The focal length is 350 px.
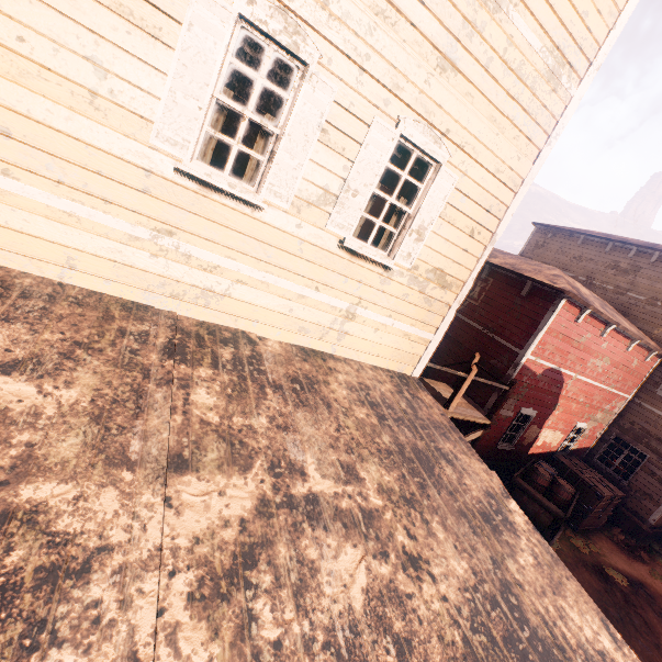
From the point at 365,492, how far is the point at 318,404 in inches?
44.8

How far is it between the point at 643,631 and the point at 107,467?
14.2 meters

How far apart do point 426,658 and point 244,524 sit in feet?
4.71

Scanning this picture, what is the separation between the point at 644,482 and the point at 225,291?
1796 centimetres

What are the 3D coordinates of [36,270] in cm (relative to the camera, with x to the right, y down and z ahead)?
(-291, -60, 356)

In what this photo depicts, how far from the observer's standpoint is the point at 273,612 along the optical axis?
204cm

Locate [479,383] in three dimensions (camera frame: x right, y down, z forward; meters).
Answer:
(4.91, 1.74, 11.50)

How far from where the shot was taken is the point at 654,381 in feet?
46.8

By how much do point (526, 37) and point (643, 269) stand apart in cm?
1633

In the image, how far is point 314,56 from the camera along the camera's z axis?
3.56 meters

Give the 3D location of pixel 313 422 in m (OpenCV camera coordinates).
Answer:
(-0.18, 0.96, 3.72)

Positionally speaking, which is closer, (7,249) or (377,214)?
(7,249)

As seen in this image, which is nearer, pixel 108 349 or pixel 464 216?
pixel 108 349

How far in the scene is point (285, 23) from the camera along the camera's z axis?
337 centimetres

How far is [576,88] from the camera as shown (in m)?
4.86

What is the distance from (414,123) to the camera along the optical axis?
4215 mm

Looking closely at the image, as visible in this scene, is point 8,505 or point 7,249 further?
point 7,249

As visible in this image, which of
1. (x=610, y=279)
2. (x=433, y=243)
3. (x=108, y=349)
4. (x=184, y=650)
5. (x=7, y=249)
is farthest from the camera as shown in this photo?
(x=610, y=279)

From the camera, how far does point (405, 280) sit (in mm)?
5225

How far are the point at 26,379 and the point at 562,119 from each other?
22.6ft

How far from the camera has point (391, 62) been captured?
12.7ft

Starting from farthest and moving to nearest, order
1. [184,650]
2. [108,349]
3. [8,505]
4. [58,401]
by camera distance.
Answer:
[108,349], [58,401], [8,505], [184,650]

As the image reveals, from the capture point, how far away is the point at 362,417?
423 centimetres
